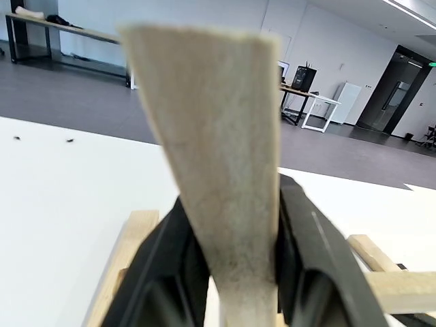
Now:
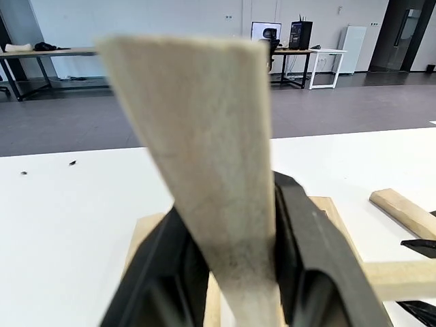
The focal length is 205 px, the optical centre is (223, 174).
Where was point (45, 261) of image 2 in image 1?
[25, 235]
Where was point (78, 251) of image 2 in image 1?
[62, 232]
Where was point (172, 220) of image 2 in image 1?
on the gripper
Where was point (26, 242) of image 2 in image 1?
[8, 211]
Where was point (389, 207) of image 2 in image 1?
[363, 251]
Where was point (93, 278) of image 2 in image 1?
[74, 263]
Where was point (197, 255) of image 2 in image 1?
on the gripper
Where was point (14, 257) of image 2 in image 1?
out of view
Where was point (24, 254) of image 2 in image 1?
[4, 222]
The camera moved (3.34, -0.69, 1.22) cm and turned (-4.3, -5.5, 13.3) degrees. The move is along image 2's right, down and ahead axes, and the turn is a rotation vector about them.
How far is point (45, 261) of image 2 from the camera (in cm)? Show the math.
In image 1: (25, 235)
Lens distortion: small
Corrected for the turn = (25, 235) rotated by (4.3, 5.5, -13.3) degrees = (79, 252)
Disparity in x = 79 - 45 = 34 px
Pixels from centre = 79 - 223 = -144 px
Depth = (focal length * move right - pixels from centre * move ahead) / disparity = (205 * 3.34 - (-144) * 1.22) / 34 = (684.7 - (-175.68)) / 34 = 860.38 / 34 = 25.3 cm
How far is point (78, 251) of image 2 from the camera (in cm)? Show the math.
In image 1: (62, 232)
Lens distortion: small
Corrected for the turn = (62, 232) rotated by (4.3, 5.5, -13.3) degrees = (109, 243)
Disparity in x = 109 - 78 = 31 px
Pixels from centre = 109 - 223 = -114 px
Depth = (focal length * move right - pixels from centre * move ahead) / disparity = (205 * 3.34 - (-114) * 1.22) / 31 = (684.7 - (-139.08)) / 31 = 823.78 / 31 = 26.6 cm
